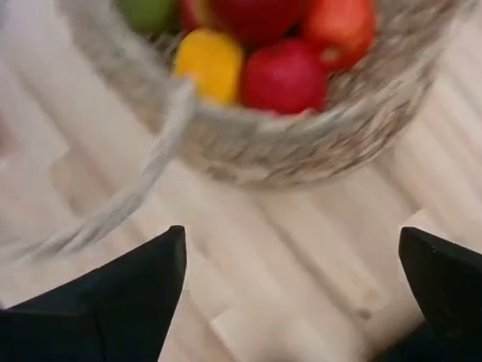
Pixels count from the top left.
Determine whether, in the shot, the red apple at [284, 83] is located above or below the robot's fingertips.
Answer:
In the shot, the red apple at [284, 83] is above the robot's fingertips.
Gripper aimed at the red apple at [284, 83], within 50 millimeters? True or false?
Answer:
True.
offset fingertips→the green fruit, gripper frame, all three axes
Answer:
The move is 126 millimeters left, 99 millimeters up and 260 millimeters forward.
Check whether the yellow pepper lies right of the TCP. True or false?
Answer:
False.
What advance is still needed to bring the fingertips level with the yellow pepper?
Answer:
Approx. 215 millimeters.
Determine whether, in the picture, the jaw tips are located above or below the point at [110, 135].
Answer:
The jaw tips appear below the point at [110, 135] in the picture.
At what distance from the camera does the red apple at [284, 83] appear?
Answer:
Approximately 277 millimeters.
